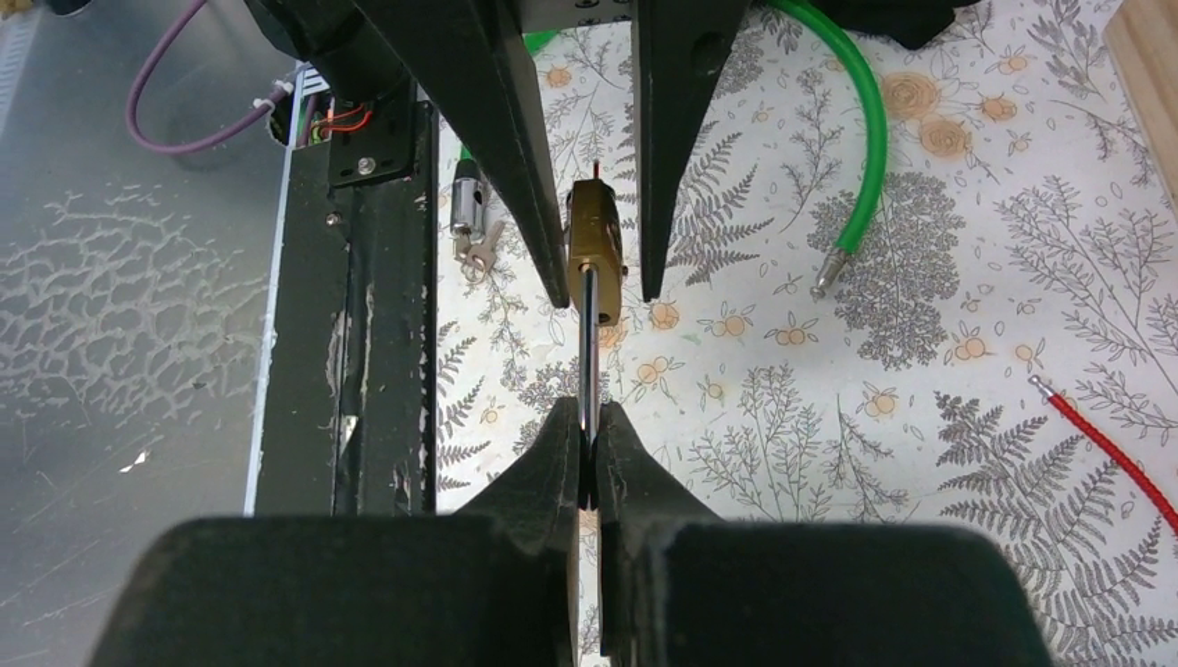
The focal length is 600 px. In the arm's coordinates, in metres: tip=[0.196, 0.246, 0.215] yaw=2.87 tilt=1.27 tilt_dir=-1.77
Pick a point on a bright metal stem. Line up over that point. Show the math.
Bright metal stem: pixel (586, 396)
Where the gripper would land: (673, 508)
Gap right in the picture ≈ 0.002 m
Gap up in the picture ≈ -0.001 m
Picture right, in the arm's axes = (cos(yaw), sin(yaw)) = (cos(2.87), sin(2.87)) = (-0.963, 0.268)
Picture up, in the arm's axes = (-sin(yaw), cos(yaw)) = (-0.268, -0.963)
Move = gap right × picture right + gap up × picture up = 0.002 × (-0.963, 0.268) + (-0.001) × (-0.268, -0.963) = (-0.002, 0.001) m
New position = tip + move = (0.196, 0.246) + (-0.002, 0.001) = (0.194, 0.247) m
Distance to move = √((-0.002)² + 0.001²) = 0.002 m
Already lined up (within 0.02 m)? 0.002 < 0.02, so yes
